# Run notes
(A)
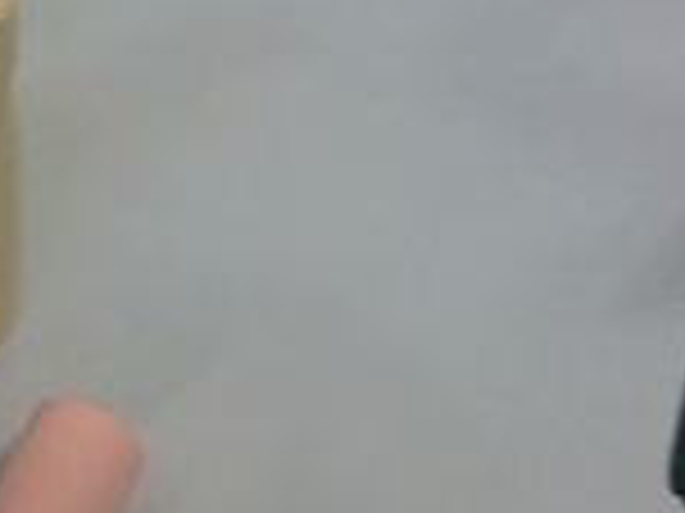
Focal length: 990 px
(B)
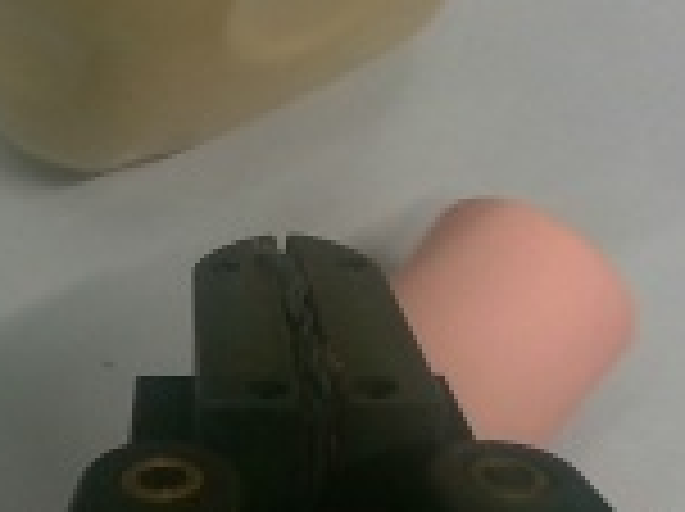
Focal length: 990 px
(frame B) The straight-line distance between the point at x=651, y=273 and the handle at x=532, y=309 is 2.3 inches.
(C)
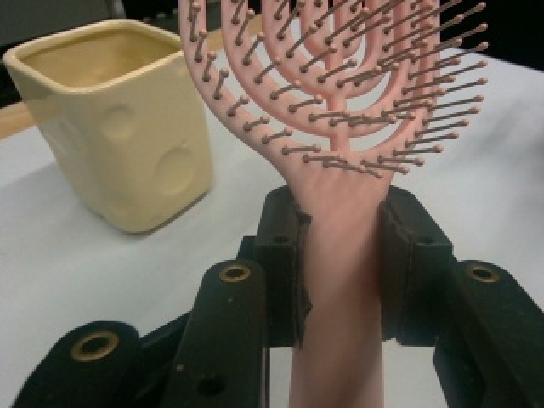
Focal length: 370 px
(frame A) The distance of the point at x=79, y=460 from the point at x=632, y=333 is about 7.3 inches.
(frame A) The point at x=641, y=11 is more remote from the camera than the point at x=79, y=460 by 10.0 inches.
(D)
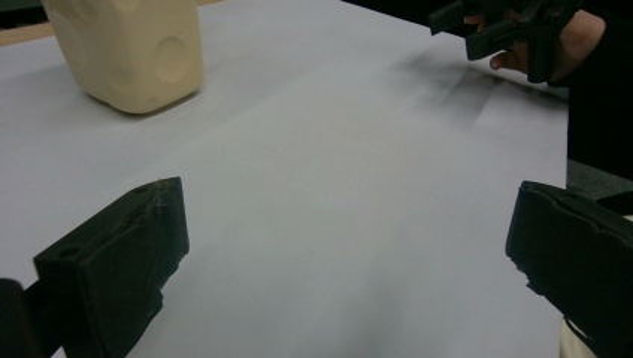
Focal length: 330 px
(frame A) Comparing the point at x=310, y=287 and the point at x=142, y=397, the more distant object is the point at x=310, y=287.
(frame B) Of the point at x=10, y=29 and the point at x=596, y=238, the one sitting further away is the point at x=596, y=238.
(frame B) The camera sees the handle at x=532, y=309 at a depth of 4.5 inches.
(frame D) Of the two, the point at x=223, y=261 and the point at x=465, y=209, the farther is the point at x=465, y=209.
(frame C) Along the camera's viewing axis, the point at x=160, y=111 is 8.4 inches out.
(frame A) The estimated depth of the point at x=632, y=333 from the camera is 13.0 inches.
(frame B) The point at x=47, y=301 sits 5.4 inches from the camera.
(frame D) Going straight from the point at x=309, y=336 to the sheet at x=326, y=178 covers 4.4 inches.
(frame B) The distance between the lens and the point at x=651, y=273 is 6.5 inches.
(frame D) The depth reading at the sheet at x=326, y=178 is 9.2 inches.
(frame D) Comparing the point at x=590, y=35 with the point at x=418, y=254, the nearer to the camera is the point at x=418, y=254.
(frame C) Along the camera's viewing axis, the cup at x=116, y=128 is 7.8 inches out.
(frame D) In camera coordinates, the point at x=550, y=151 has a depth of 11.8 inches.
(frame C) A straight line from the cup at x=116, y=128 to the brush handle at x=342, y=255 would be 6.2 inches long.
